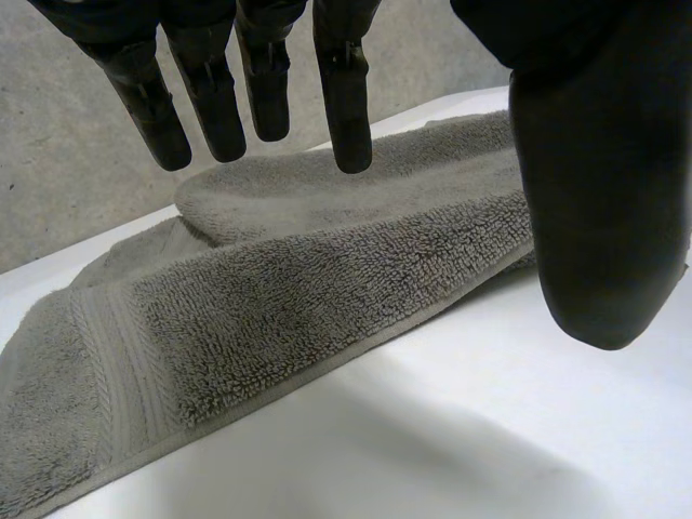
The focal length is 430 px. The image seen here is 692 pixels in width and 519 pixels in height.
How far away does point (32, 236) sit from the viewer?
1.913 ft

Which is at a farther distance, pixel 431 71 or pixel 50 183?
pixel 431 71

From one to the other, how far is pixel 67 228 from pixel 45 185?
0.064 m

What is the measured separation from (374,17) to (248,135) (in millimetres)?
373

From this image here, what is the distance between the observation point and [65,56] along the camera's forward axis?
56.8 centimetres

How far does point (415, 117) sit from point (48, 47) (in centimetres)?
60.8

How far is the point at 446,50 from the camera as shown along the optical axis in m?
0.988

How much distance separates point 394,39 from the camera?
89.1cm

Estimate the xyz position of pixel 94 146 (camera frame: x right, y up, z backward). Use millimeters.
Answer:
(-364, 168, -607)

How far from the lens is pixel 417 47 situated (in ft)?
3.063

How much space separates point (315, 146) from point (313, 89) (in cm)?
10.5

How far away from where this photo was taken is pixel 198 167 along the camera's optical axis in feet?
2.297

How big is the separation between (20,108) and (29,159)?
2.54 inches

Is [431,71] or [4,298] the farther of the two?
[431,71]

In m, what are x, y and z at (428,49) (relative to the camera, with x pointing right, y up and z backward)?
(0.185, 0.484, -0.955)

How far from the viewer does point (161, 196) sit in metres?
0.674

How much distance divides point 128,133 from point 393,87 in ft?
1.787

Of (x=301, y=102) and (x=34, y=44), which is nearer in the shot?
(x=34, y=44)

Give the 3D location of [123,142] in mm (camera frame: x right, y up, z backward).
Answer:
(-333, 180, -628)

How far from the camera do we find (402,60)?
916 millimetres

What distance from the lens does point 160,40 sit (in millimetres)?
632
